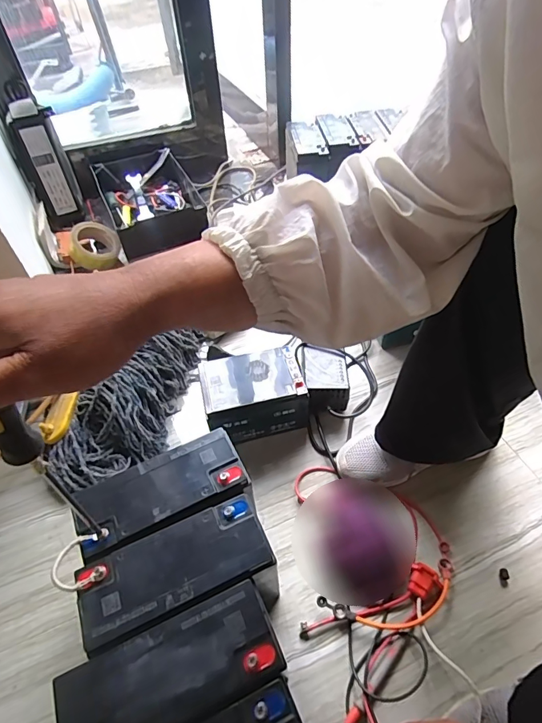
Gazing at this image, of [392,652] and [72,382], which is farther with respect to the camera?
[392,652]

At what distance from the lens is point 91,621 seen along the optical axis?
0.362 meters

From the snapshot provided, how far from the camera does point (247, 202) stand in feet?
3.629

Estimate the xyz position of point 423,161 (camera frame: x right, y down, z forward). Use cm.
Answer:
(9.5, -12.4, 25.9)

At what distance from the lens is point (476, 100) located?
226mm

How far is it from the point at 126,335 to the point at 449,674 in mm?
511

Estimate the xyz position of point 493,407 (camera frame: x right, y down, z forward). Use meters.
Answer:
(0.245, 0.050, 0.453)

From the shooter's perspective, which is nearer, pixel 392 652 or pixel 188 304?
pixel 188 304

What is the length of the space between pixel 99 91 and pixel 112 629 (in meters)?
2.068

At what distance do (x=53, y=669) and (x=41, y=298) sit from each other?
1.594 ft

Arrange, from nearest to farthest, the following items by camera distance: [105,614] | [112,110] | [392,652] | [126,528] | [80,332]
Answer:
[80,332]
[105,614]
[126,528]
[392,652]
[112,110]

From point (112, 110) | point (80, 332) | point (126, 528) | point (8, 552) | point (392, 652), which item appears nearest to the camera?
point (80, 332)

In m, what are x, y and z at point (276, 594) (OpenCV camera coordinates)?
(0.008, 0.288, 0.510)

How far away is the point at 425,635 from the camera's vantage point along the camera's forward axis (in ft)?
1.573

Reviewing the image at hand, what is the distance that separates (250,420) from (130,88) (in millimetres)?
2285

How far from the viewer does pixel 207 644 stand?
1.133 feet

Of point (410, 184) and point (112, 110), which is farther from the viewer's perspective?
point (112, 110)

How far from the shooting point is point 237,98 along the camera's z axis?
1736 mm

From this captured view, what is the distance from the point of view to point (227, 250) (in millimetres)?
262

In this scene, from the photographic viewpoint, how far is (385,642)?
0.477m

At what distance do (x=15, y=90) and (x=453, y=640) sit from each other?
135.2 centimetres

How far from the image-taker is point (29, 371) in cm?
20.8

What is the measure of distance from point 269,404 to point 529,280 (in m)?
0.404
